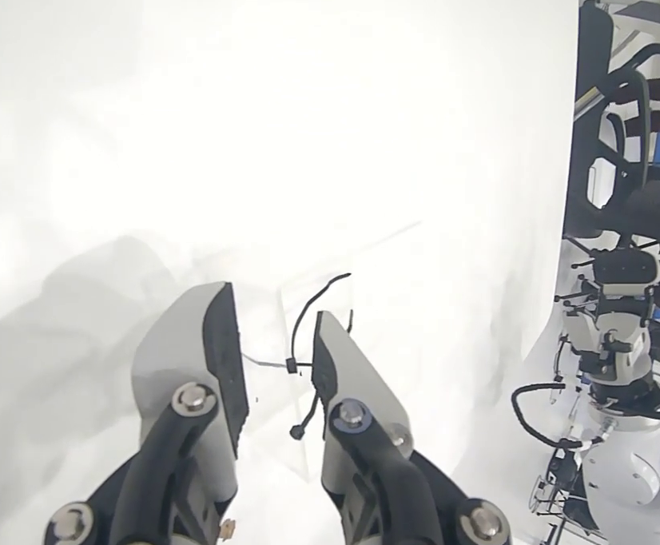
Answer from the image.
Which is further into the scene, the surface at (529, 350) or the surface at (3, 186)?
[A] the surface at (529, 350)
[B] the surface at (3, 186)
A
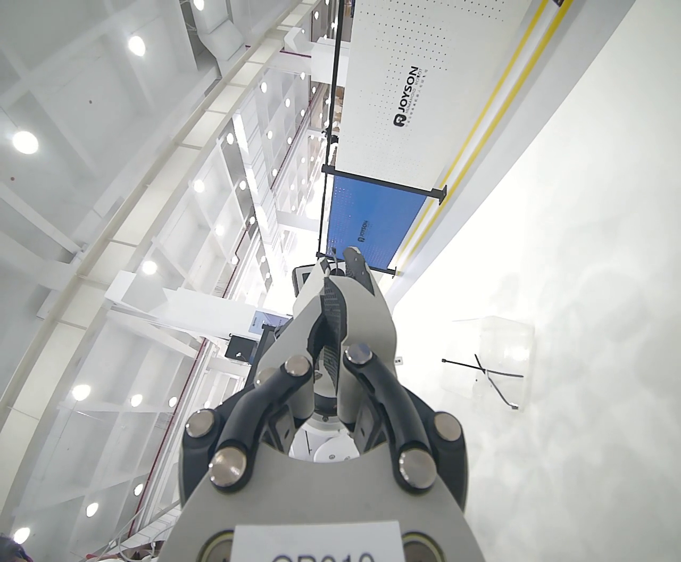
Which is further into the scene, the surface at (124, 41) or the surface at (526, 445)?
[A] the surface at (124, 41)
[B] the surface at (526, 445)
A
